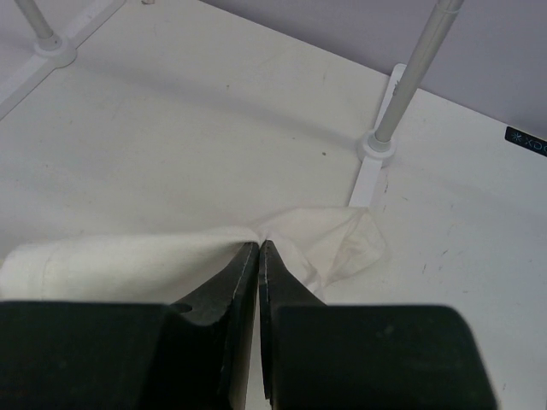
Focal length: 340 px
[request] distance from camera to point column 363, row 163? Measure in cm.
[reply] 51.9
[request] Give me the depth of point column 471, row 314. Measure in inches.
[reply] 18.0
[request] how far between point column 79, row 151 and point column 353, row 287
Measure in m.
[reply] 0.457
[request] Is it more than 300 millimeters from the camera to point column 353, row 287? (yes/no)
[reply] Yes
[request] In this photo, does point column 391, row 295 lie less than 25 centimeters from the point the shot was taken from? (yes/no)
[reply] No
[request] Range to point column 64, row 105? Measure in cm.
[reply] 54.4
